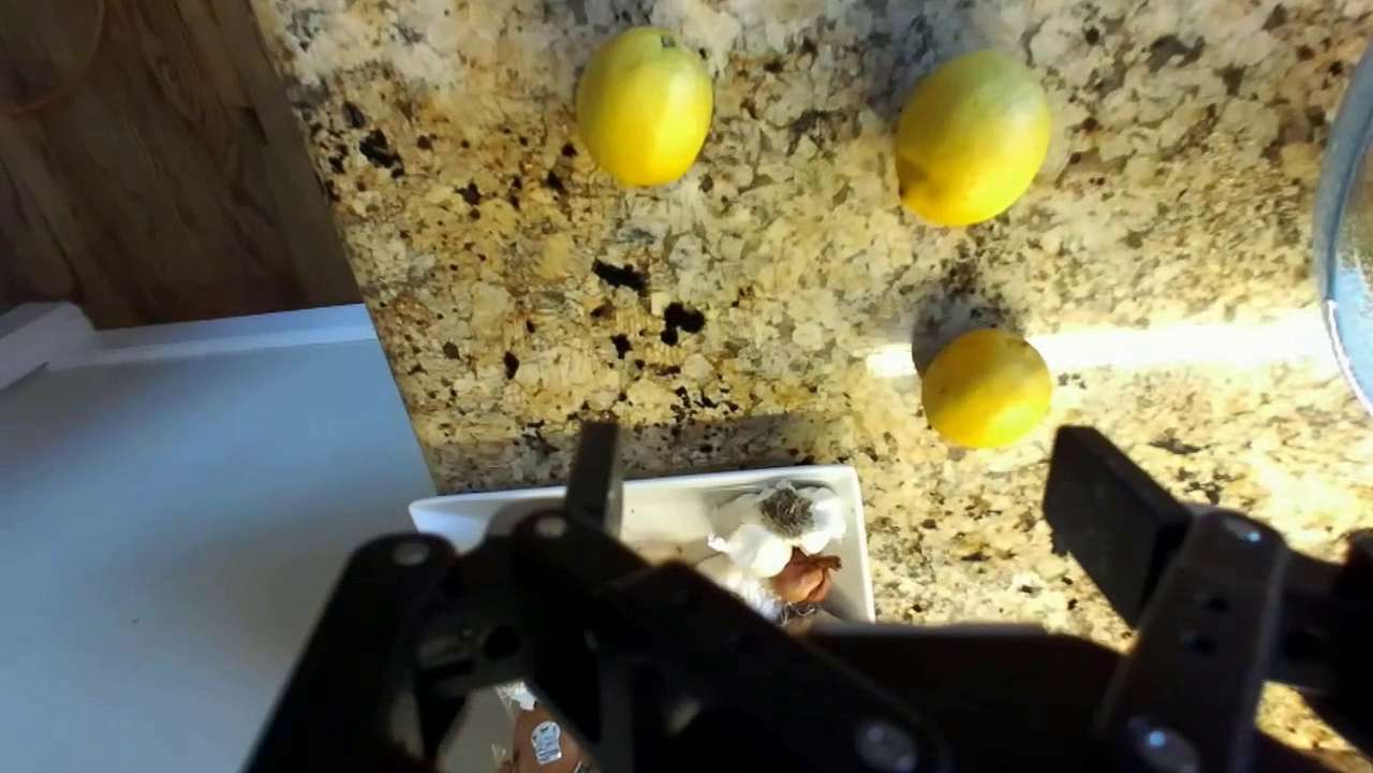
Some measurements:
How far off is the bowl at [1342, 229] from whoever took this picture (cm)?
The depth is 26.5 centimeters.
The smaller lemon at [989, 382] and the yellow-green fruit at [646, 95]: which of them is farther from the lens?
The smaller lemon, it's more distant.
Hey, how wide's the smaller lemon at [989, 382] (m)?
Around 0.060 meters, I'd say.
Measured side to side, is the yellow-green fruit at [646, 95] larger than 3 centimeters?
yep
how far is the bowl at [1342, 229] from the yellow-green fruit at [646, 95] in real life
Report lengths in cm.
Just about 25.1 centimeters.
